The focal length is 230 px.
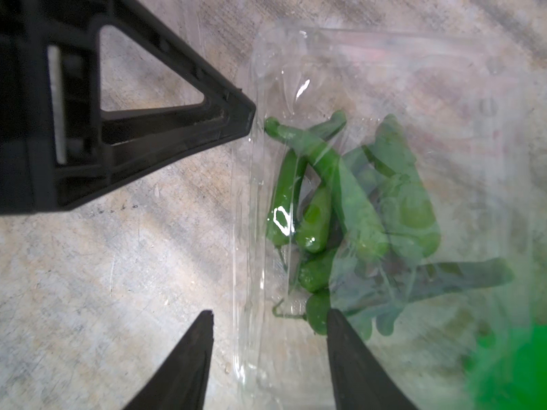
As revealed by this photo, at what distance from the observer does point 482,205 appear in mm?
177

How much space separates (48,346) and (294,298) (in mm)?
188

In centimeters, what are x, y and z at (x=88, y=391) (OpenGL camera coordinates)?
(-13.8, -12.9, -17.3)

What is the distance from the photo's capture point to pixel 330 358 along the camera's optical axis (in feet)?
0.310

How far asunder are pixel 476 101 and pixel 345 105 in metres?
0.102

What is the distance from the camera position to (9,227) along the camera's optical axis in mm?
175

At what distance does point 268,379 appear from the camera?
0.172 meters

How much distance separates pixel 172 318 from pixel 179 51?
0.167m

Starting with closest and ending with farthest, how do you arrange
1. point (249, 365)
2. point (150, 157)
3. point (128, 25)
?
point (128, 25) → point (150, 157) → point (249, 365)

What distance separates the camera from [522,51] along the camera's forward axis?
0.597 feet

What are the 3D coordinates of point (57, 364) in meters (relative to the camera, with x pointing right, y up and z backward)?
(-0.163, -0.112, -0.173)

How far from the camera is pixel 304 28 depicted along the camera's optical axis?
180 mm

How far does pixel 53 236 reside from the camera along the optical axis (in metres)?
0.175

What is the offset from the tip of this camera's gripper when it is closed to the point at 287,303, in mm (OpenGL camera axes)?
(11, -20, -75)

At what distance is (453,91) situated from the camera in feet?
0.591

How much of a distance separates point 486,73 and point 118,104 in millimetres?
292

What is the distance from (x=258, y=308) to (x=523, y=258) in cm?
20.1

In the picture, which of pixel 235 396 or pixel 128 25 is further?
pixel 235 396

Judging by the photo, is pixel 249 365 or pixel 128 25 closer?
pixel 128 25

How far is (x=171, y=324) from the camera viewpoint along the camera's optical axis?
173mm

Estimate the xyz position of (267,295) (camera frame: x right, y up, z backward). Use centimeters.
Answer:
(-0.5, -6.2, -17.2)

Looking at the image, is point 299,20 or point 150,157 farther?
point 299,20

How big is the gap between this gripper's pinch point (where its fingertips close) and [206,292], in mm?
92

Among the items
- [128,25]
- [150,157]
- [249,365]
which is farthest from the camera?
[249,365]

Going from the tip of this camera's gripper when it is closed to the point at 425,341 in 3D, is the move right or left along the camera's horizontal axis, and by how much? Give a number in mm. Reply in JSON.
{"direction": "right", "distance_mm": 112}

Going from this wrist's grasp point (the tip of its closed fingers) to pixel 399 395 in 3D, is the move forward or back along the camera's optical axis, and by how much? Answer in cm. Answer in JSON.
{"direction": "back", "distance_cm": 3.7}

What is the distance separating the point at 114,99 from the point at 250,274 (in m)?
0.167
